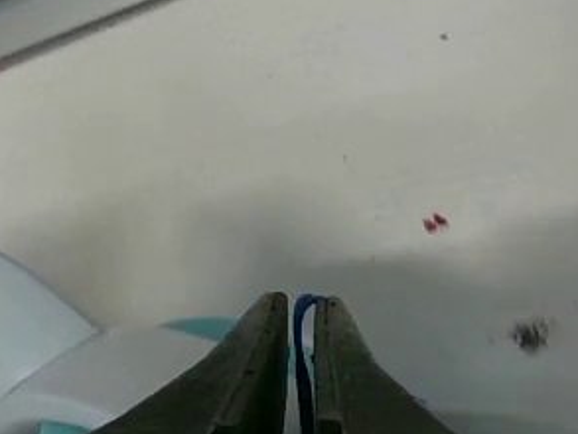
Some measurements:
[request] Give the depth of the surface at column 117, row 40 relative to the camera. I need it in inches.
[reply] 12.3 inches
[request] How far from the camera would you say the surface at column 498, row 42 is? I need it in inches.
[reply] 9.5 inches
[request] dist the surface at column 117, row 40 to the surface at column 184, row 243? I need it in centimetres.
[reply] 8.8 centimetres
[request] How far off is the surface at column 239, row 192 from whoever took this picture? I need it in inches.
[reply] 11.1 inches
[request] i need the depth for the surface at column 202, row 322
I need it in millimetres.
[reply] 284 millimetres
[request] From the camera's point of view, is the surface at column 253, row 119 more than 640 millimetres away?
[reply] No
